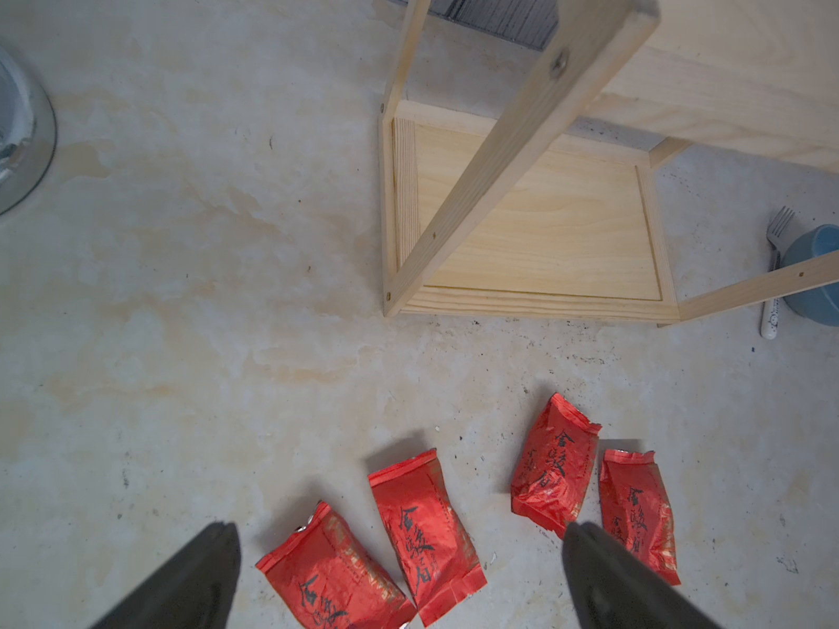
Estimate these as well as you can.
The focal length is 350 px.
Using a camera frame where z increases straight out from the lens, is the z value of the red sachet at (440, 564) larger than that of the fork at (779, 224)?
No
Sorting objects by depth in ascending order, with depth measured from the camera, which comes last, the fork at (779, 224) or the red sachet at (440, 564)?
The fork
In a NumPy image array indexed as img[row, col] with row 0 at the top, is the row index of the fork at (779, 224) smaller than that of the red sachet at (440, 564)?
Yes
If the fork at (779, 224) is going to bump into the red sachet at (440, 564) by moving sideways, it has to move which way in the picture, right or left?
Left
